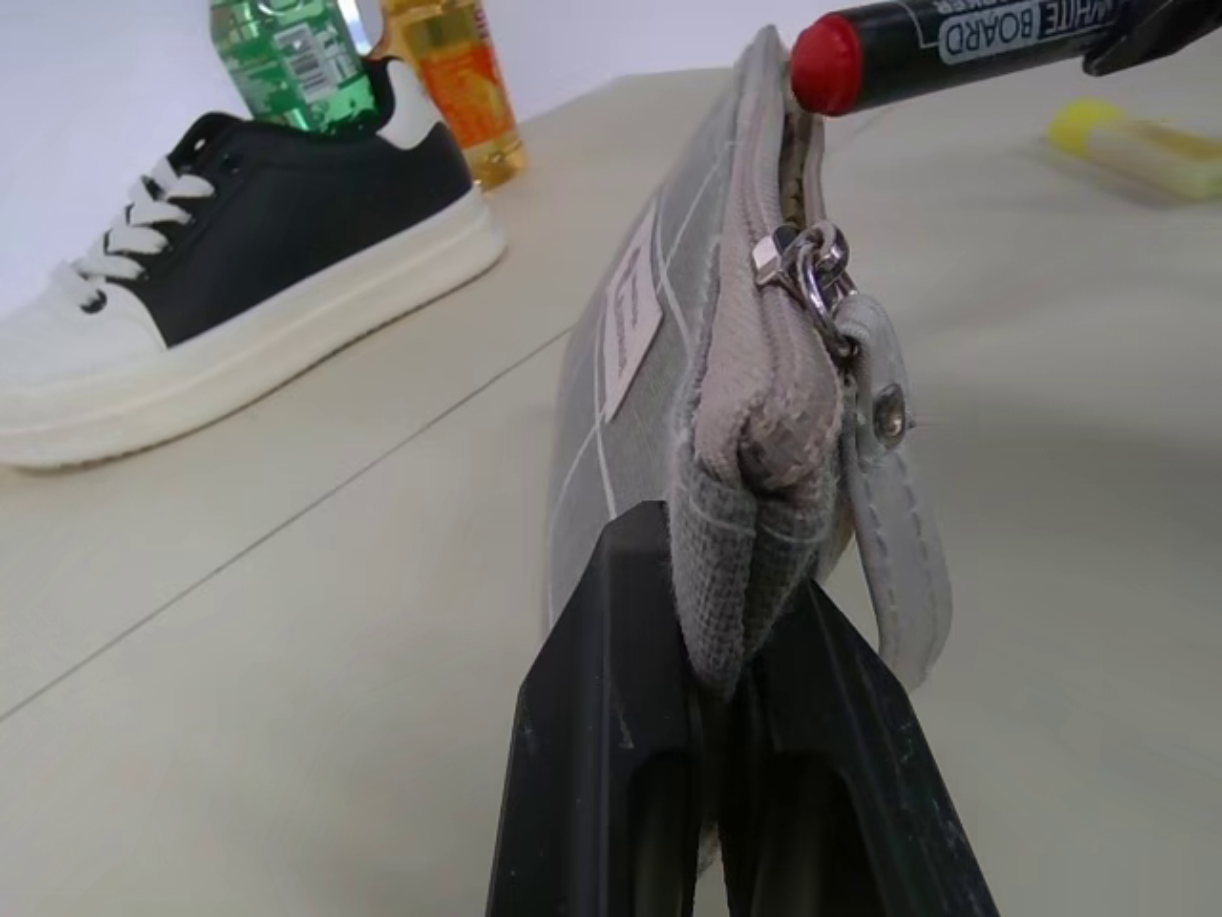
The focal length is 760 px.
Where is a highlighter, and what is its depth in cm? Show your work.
Position in the image: (1137, 151)
Edge pixels: (1129, 175), (1147, 121)
Apparent span = sqrt((1147 - 1129)^2 + (175 - 121)^2) = 57 px
Physical span: about 2.4 cm
Depth = focal length * physical span / apparent span = 760 * 2.4 / 57 = 32.0 cm
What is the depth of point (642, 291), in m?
0.15
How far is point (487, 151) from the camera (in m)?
0.53
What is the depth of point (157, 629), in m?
0.23
